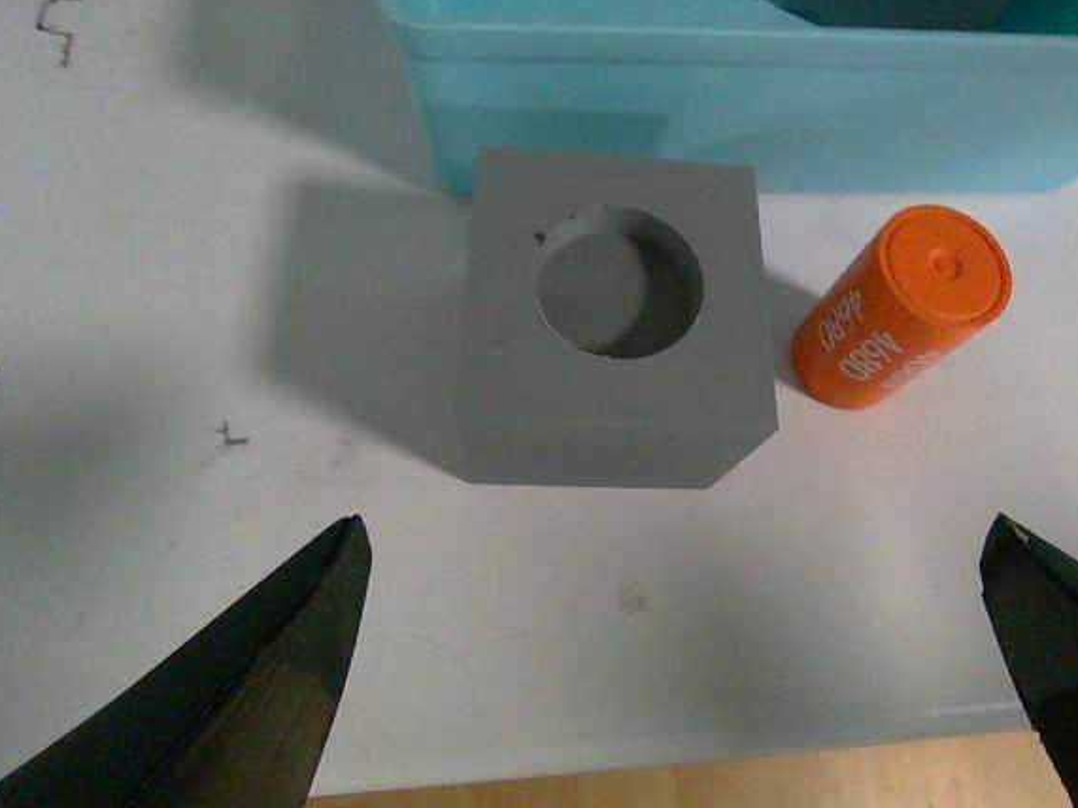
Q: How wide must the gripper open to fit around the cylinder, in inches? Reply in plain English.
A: 1.7 inches
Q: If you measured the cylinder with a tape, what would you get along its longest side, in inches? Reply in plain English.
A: Best guess, 3.4 inches.
